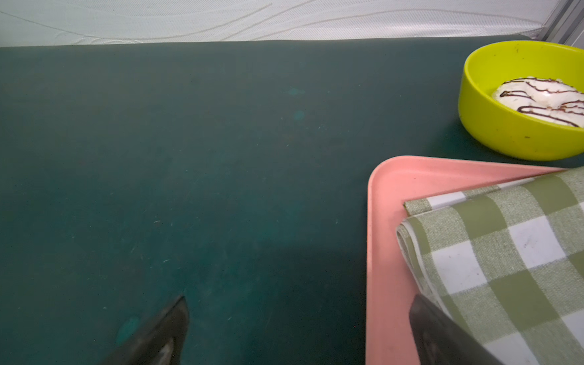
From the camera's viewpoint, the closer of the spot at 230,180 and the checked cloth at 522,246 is the checked cloth at 522,246.
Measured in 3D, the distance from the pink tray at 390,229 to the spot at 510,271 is 7.0 cm.
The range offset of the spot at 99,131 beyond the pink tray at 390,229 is 10.9 cm.
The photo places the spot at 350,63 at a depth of 31.5 cm.
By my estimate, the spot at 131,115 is 28.5 cm from the camera.
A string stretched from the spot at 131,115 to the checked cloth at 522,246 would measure 39.7 cm.
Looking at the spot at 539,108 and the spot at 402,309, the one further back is the spot at 539,108.
